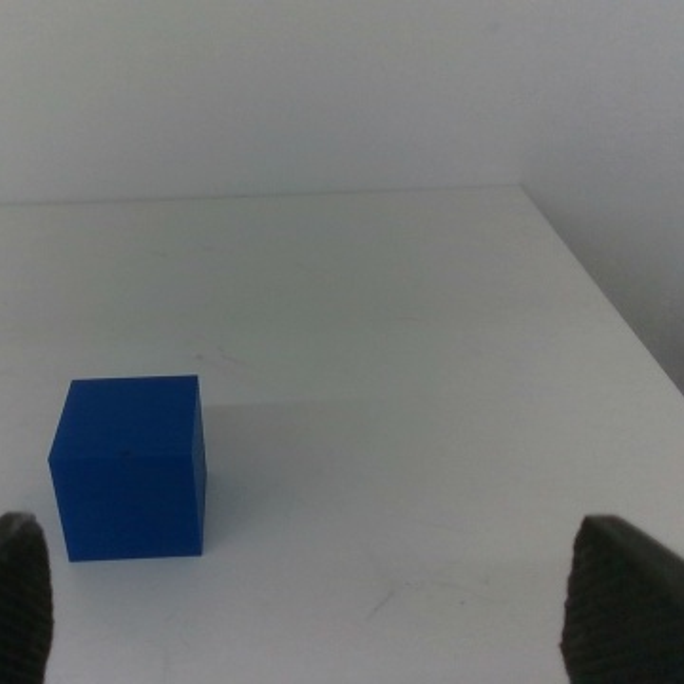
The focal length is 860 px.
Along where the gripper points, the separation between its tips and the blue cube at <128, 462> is 16.3 centimetres.
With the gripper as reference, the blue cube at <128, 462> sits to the left.
